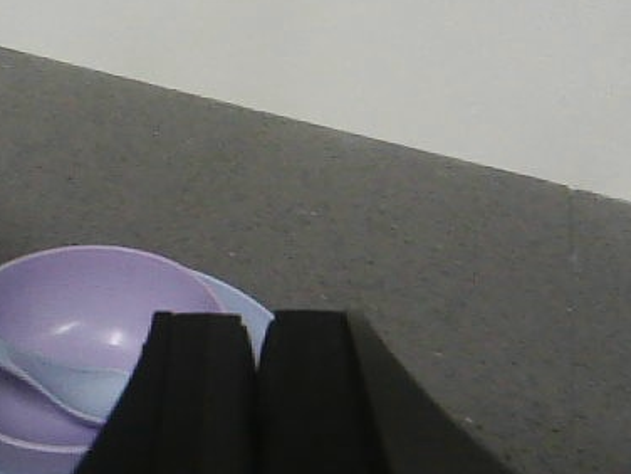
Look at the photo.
### Is the spot at column 24, row 278 in front of the spot at column 101, row 473, as seen from the camera?
No

### Determine the distance from the spot at column 101, row 473 to the spot at column 281, row 76. Tell me briefly.
Close to 0.639 m.

### Estimate depth: the spot at column 608, row 46. Tell me briefly.
About 0.622 m from the camera.

### So how far is the spot at column 571, row 305 from the spot at column 608, row 46? Tell me briefly.
Straight line: 0.202 m.

### Is it the spot at column 443, row 385 or the spot at column 281, row 76 that's closer to the camera? Tell me briefly.
The spot at column 443, row 385 sits closer.

### Looking at this photo, what's the depth of the spot at column 571, row 305? Tell me briefly.
I'd say 0.555 m.

### Estimate depth: the spot at column 341, row 192. Tell me briefly.
About 0.627 m.

